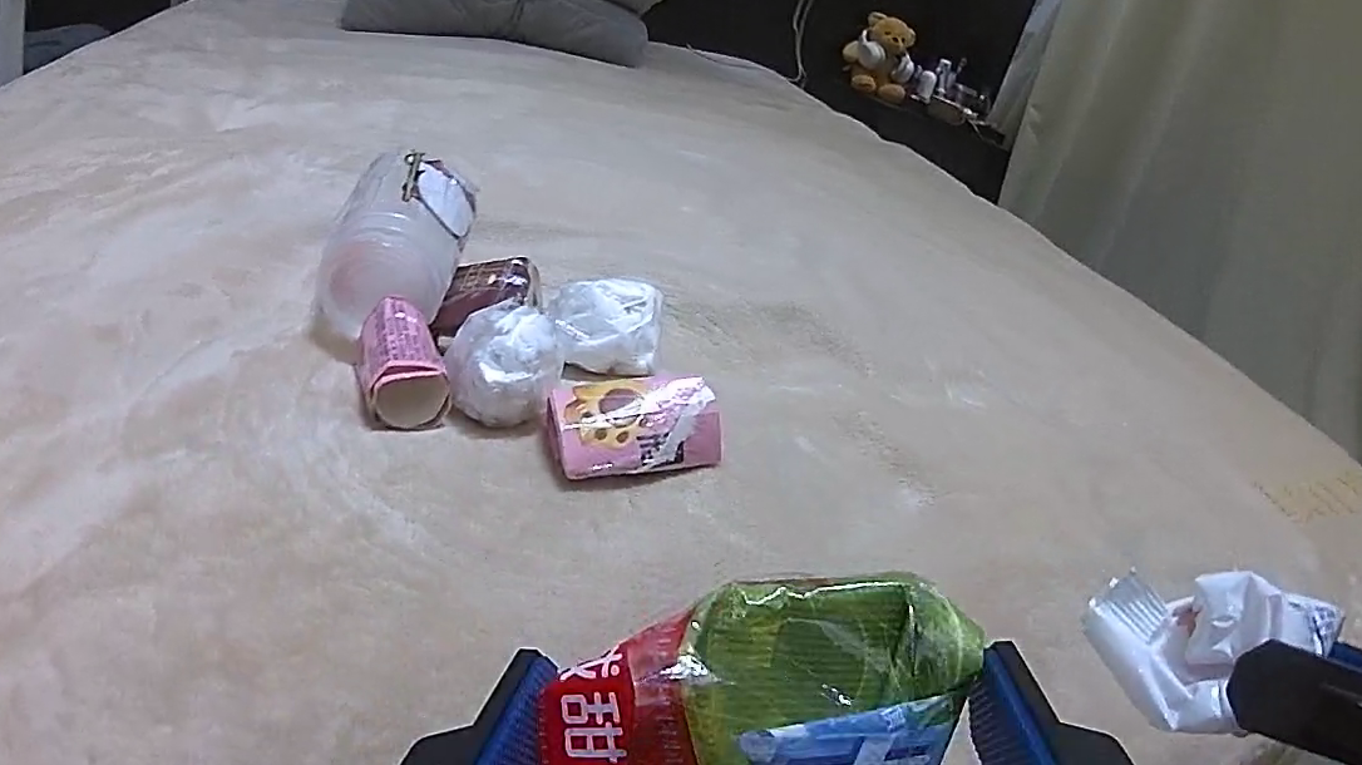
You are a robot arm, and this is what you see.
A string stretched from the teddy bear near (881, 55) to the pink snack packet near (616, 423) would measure 207 cm.
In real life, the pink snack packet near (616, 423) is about 6 cm long.
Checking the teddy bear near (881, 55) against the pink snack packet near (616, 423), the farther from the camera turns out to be the teddy bear.
